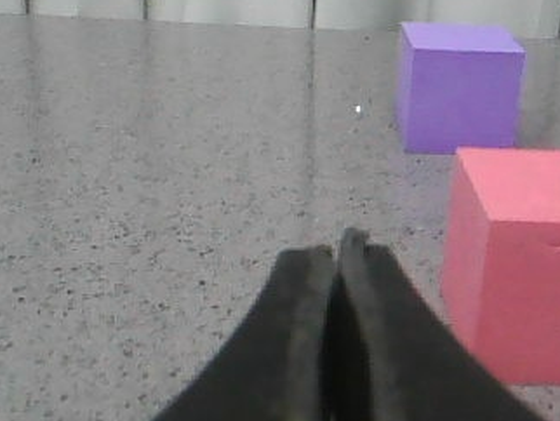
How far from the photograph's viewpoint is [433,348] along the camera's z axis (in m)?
0.085

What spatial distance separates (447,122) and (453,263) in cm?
15.6

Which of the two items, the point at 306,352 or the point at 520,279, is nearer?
the point at 306,352

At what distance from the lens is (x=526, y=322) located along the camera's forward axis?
0.943 feet

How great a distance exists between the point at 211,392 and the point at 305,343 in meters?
0.012

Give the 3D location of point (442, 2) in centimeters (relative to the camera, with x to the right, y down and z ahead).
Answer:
(13.6, -17.4, 70.0)

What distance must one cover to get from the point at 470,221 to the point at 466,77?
175 millimetres

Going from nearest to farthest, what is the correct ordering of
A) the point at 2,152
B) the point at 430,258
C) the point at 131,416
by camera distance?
the point at 131,416 < the point at 430,258 < the point at 2,152

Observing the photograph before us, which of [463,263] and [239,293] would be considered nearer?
[463,263]

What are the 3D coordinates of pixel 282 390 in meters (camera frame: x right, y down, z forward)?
(0.000, 0.016, 0.079)

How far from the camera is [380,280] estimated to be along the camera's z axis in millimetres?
101

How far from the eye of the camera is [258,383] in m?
0.080

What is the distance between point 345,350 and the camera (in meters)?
0.107

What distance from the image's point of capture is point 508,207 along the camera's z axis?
28.0 cm

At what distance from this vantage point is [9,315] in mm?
326

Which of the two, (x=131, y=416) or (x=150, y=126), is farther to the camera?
(x=150, y=126)

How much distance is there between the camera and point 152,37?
0.665 metres

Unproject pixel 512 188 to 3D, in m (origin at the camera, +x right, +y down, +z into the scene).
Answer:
(0.080, -0.007, 0.292)

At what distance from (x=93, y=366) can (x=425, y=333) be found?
229mm

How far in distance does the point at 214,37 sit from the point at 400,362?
0.611m

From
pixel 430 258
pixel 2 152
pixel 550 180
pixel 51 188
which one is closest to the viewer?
pixel 550 180

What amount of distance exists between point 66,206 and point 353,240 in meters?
0.310

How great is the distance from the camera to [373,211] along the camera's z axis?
410 millimetres
